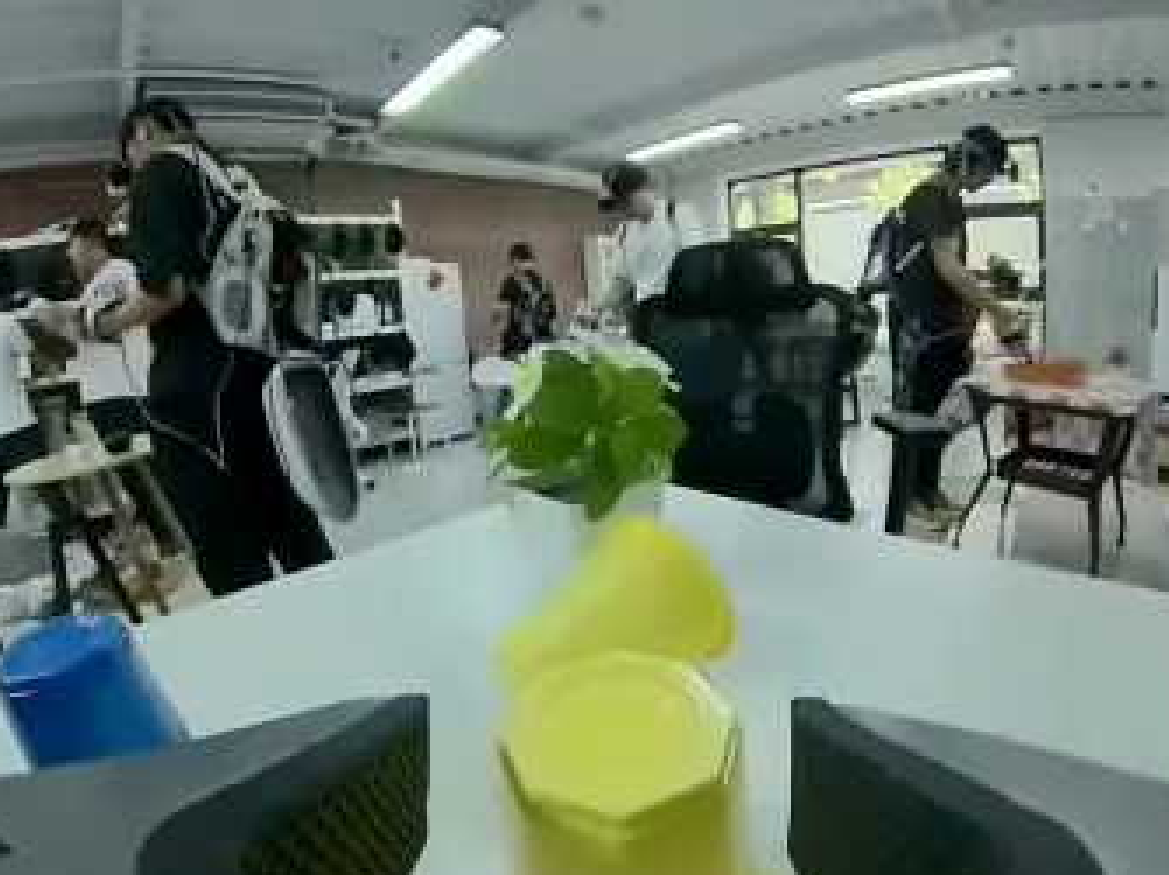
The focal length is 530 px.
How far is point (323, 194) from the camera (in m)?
3.676
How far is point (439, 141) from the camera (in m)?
4.267
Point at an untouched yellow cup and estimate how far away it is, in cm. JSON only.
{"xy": [642, 593], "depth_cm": 18.9}
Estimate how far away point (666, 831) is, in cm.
7.5
